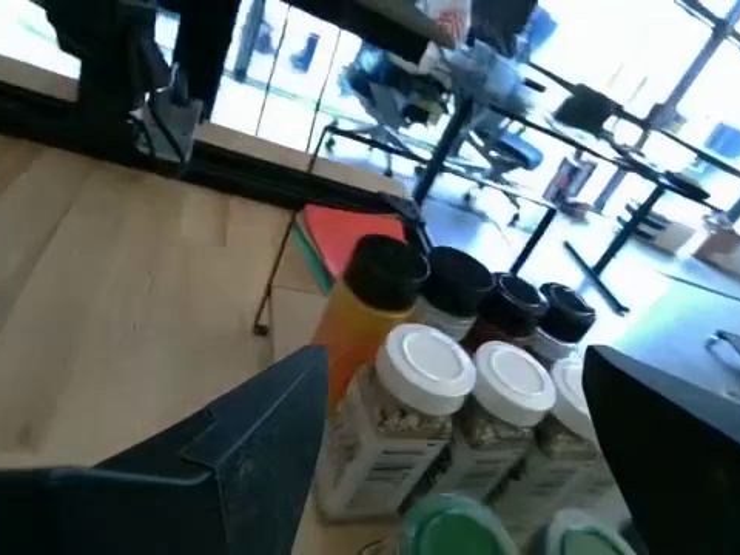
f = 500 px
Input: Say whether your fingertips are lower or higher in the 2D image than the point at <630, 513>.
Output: Higher.
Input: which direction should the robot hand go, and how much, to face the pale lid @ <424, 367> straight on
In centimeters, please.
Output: 0.5 centimetres to the left / 5.8 centimetres down.
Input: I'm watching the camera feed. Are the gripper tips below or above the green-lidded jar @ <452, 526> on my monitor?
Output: Above.
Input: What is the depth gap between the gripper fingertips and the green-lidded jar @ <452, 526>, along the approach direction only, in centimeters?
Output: 2.7 centimetres.
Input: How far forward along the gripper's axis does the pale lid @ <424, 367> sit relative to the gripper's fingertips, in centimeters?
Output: 9.7 centimetres.
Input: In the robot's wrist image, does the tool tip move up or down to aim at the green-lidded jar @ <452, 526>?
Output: Down.
